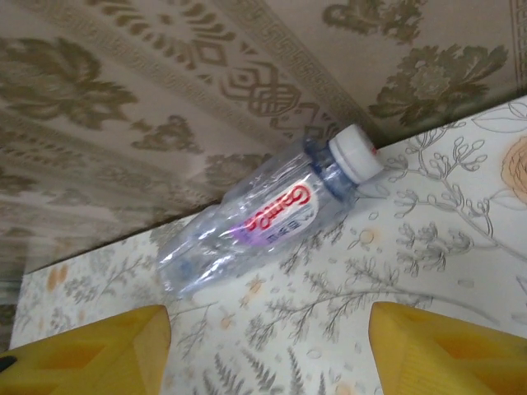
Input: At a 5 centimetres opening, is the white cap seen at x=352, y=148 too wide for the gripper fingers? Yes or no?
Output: No.
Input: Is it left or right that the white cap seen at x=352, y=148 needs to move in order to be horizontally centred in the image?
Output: Left.
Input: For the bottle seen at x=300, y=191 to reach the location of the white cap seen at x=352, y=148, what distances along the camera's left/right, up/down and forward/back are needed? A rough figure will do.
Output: 3 centimetres to the right, 2 centimetres up, 1 centimetre back.
